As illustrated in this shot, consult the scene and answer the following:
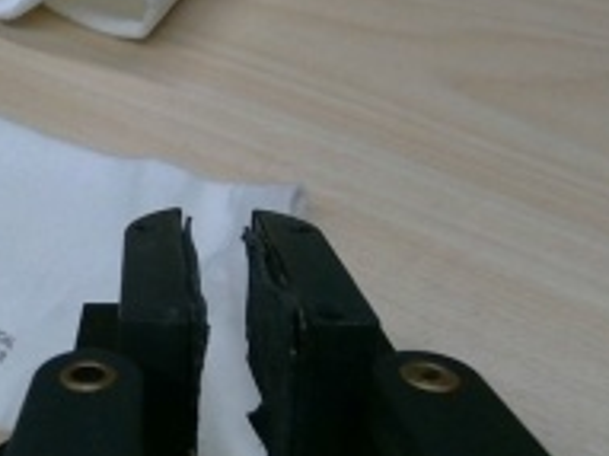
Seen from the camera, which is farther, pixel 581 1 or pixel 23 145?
pixel 581 1

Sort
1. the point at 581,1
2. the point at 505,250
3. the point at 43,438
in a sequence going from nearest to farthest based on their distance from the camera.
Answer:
the point at 43,438 → the point at 505,250 → the point at 581,1

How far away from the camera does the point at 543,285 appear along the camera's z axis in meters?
0.175

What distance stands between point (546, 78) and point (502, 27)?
0.023 m

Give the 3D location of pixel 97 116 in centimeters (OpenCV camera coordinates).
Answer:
(-6.3, -3.4, 20.4)

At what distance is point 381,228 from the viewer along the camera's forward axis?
0.599ft

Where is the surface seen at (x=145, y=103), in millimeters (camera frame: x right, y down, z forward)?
(-49, -38, 206)

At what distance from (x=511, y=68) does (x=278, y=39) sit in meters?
0.068

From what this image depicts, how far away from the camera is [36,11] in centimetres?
23.2

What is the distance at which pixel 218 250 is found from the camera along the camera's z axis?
0.177 m

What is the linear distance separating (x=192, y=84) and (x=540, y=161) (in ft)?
0.323

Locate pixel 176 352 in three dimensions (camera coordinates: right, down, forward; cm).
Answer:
(-1.4, 1.4, 7.5)

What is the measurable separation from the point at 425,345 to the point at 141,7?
12.6 centimetres

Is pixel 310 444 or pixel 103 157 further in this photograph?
pixel 103 157

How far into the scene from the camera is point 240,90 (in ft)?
0.687

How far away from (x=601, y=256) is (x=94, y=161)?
5.17 inches

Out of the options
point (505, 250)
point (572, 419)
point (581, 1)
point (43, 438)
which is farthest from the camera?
point (581, 1)

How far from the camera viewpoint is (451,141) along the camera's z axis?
19.8 cm

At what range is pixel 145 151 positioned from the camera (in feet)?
0.645

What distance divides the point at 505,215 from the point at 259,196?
0.199 feet

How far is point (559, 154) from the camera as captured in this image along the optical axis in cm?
19.6

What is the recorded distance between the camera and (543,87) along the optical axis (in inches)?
8.24

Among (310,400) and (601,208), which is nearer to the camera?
(310,400)
